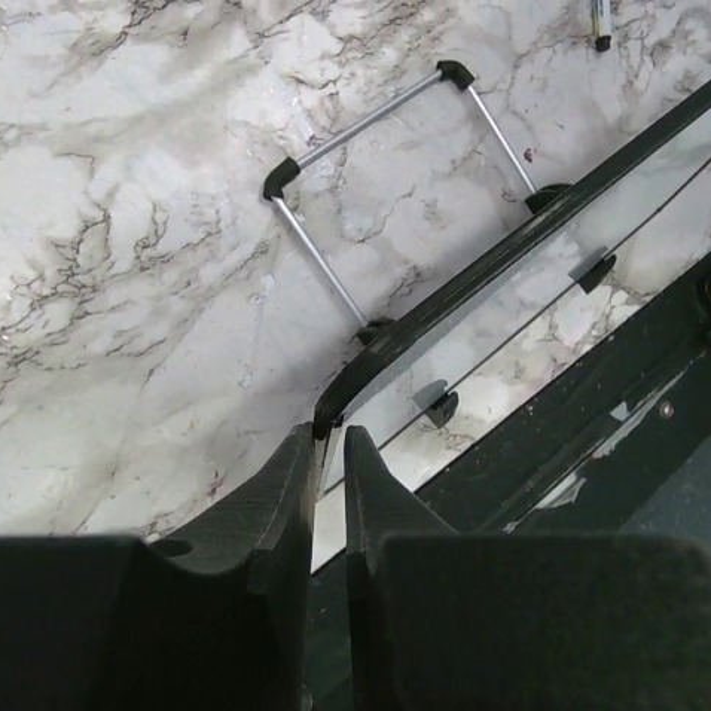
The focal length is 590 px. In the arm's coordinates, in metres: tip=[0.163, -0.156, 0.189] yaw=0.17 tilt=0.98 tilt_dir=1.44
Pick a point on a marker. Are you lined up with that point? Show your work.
Marker: at (603, 30)
Going straight down, the gripper lands at: (213, 411)
Gap right in the picture ≈ 0.264 m
Gap up in the picture ≈ 0.263 m
Picture right, in the arm's axes = (cos(yaw), sin(yaw)) = (cos(0.17), sin(0.17)) = (0.986, 0.169)
Picture up, in the arm's axes = (-sin(yaw), cos(yaw)) = (-0.169, 0.986)
Move = gap right × picture right + gap up × picture up = 0.264 × (0.986, 0.169) + 0.263 × (-0.169, 0.986) = (0.216, 0.304) m
New position = tip + move = (0.163, -0.156) + (0.216, 0.304) = (0.379, 0.148) m
Length of the move = √(0.216² + 0.304²) = 0.373 m
Lined up (within 0.02 m)? 0.373 ≥ 0.02, so no
